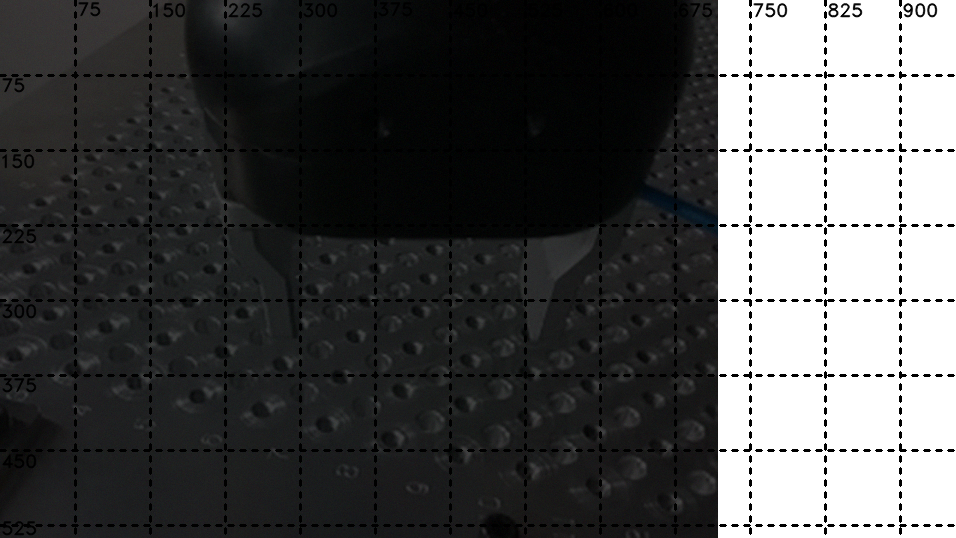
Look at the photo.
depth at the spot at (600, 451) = 203 mm
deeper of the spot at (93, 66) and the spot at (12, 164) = The spot at (93, 66)
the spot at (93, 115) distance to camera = 347 mm
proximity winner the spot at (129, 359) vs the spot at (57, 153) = The spot at (129, 359)
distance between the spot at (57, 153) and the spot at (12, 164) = 20 mm
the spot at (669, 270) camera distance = 281 mm
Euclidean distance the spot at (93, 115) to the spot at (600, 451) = 284 mm
